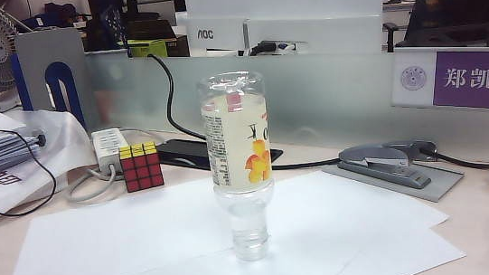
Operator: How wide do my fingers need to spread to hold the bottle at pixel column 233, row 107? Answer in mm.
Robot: around 59 mm
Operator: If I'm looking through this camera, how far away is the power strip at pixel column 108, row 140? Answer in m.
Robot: around 0.772 m
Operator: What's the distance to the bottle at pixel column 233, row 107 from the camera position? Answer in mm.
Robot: around 377 mm
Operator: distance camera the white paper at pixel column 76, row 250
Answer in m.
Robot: around 0.514 m
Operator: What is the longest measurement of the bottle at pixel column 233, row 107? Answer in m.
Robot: around 0.202 m
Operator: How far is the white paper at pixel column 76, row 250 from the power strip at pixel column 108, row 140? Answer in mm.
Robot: around 303 mm
